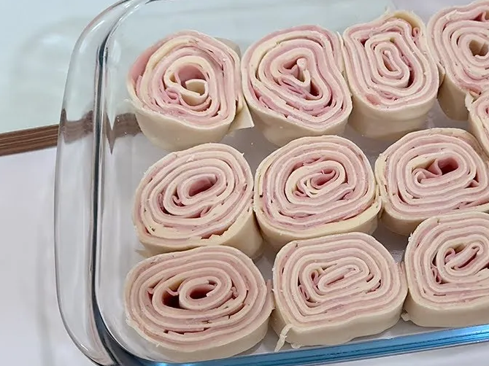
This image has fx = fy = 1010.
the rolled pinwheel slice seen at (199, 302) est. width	61 mm
